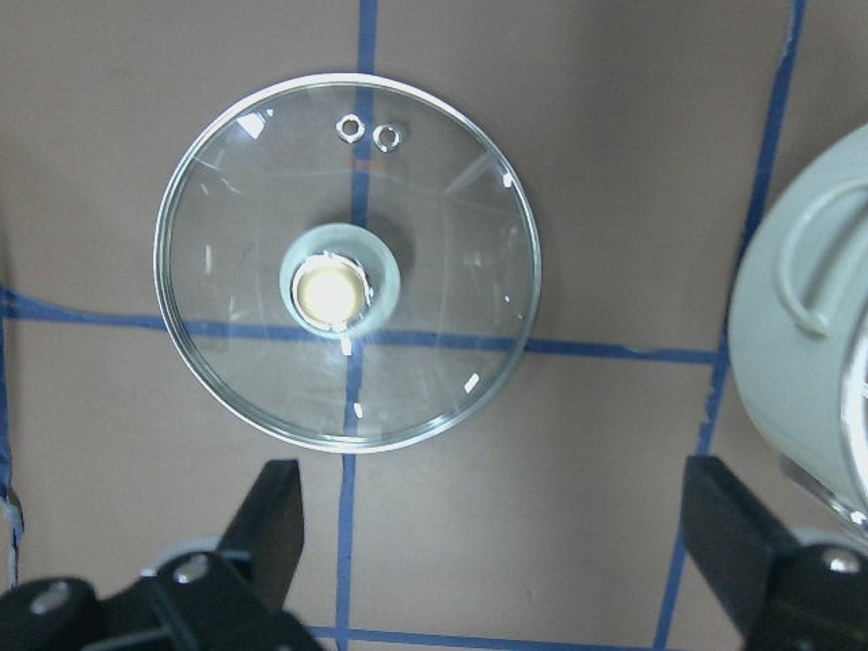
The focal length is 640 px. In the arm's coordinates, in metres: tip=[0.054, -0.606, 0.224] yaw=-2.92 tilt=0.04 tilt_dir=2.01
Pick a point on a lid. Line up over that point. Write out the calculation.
Lid: at (441, 292)
Where the gripper would land: (468, 290)
Gap right in the picture: about -0.017 m
Gap up in the picture: about 0.000 m
Picture right, in the arm's axes = (cos(yaw), sin(yaw)) = (cos(-2.92), sin(-2.92)) = (-0.976, -0.220)
Picture up, in the arm's axes = (-sin(yaw), cos(yaw)) = (0.220, -0.976)
Move = gap right * picture right + gap up * picture up = -0.017 * (-0.976, -0.220) + 0.000 * (0.220, -0.976) = (0.017, 0.004) m
New position = tip + move = (0.054, -0.606) + (0.017, 0.004) = (0.071, -0.602) m
Length of the move = sqrt(0.017^2 + 0.004^2) = 0.017 m
Lined up already (within 0.02 m)? 0.017 < 0.02, so yes
